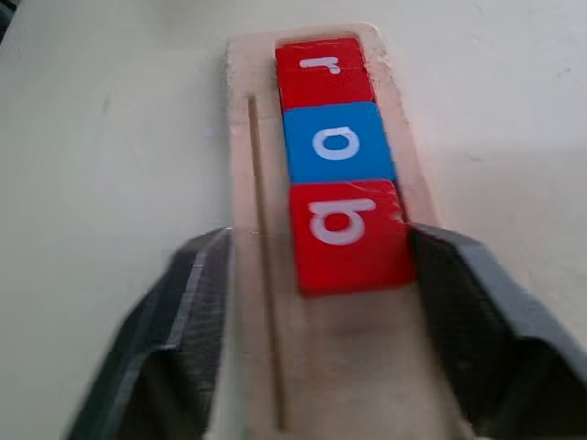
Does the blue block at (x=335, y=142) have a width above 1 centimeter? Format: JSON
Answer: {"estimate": true}
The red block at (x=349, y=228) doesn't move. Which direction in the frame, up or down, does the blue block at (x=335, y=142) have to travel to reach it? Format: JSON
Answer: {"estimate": "down"}
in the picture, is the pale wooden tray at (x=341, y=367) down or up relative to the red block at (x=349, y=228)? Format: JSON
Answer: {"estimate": "down"}
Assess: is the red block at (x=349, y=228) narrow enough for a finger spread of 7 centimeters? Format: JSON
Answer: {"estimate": true}
